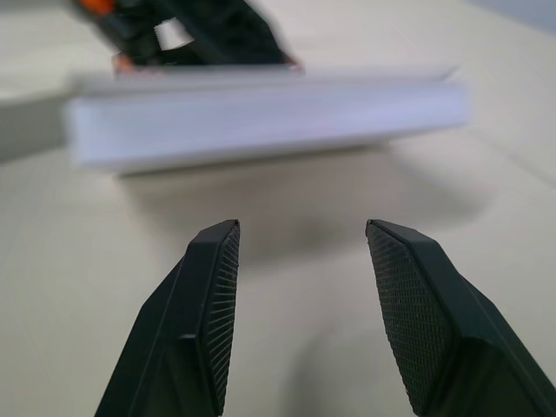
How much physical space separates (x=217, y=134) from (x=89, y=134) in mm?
42

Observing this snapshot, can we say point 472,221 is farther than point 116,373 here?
Yes

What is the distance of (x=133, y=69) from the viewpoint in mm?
182

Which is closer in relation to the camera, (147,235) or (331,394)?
(331,394)

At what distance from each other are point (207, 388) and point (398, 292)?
0.148ft

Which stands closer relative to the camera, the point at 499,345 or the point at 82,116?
the point at 499,345

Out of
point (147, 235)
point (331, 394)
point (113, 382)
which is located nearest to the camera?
point (113, 382)

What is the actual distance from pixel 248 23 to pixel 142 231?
109 millimetres

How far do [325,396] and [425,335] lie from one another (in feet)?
0.193

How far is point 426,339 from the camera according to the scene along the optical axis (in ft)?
0.214

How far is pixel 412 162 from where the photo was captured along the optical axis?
0.241 metres

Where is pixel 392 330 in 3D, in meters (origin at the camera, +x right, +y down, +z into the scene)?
(0.028, 0.029, 0.081)

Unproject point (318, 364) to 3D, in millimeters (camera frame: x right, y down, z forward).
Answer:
(15, 53, 116)

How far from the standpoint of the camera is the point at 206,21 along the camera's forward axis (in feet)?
0.453

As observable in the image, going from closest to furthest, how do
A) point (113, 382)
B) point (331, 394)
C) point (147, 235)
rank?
1. point (113, 382)
2. point (331, 394)
3. point (147, 235)

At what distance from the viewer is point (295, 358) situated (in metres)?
0.117

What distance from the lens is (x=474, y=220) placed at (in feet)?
0.666

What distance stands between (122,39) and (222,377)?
0.164 meters

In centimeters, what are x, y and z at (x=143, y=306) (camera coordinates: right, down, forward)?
(-2.5, 1.9, 6.5)

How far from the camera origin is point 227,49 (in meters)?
0.143

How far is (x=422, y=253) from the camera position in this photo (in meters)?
0.072

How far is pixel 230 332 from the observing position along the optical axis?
7.7 centimetres
